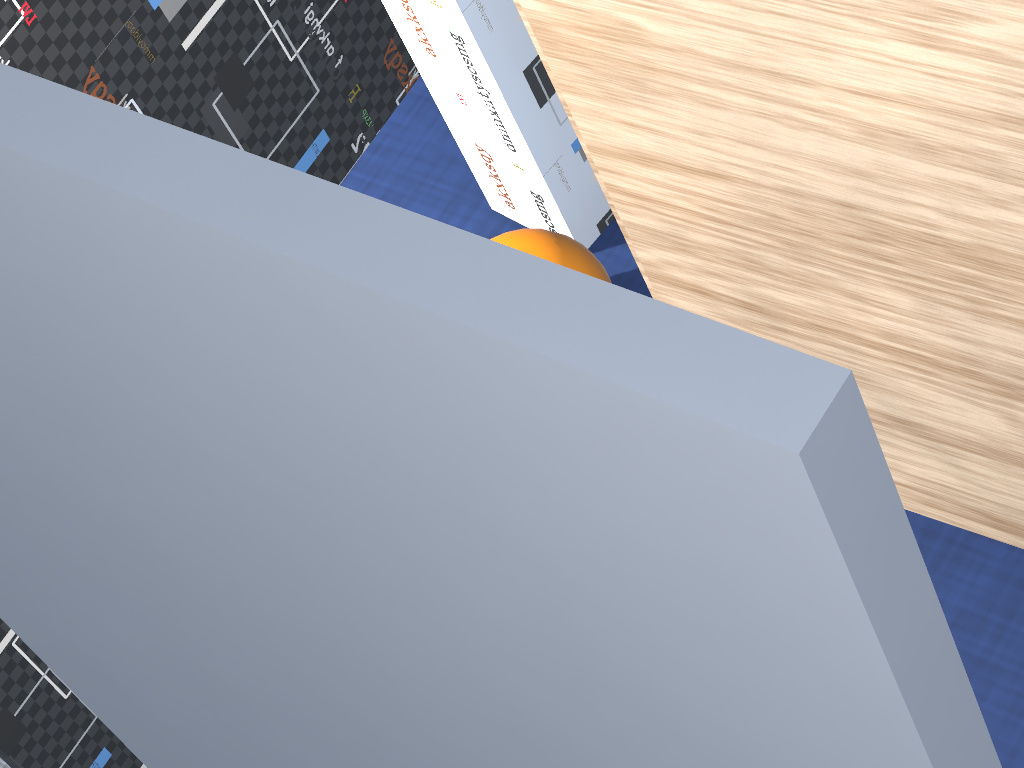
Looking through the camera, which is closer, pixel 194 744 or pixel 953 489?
pixel 953 489

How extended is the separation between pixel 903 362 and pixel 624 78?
6.03 inches

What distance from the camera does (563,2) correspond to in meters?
0.831

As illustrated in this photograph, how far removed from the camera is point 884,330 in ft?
2.965

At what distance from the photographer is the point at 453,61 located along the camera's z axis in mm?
1064

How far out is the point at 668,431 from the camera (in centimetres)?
50.5

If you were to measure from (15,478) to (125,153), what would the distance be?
326 mm

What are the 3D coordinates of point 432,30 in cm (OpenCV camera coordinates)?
(-3.3, -14.5, 105.2)

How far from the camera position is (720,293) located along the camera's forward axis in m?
0.947

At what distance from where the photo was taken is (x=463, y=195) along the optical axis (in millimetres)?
1188

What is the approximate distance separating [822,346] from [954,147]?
17.0 cm

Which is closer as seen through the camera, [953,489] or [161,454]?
[161,454]

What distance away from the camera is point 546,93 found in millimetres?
1077

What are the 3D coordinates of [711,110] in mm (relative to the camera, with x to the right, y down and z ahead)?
(65, -89, 839)

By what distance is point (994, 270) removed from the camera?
83.0cm

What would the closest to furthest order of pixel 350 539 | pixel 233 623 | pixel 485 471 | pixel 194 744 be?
1. pixel 485 471
2. pixel 350 539
3. pixel 233 623
4. pixel 194 744

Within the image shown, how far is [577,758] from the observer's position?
2.496ft

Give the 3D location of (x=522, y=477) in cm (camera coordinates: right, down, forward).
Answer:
(0.2, 2.1, 57.8)

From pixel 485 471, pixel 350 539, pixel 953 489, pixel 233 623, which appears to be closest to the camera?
pixel 485 471

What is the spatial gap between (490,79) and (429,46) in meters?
0.034

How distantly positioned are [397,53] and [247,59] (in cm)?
14.1

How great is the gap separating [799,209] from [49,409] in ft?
0.855
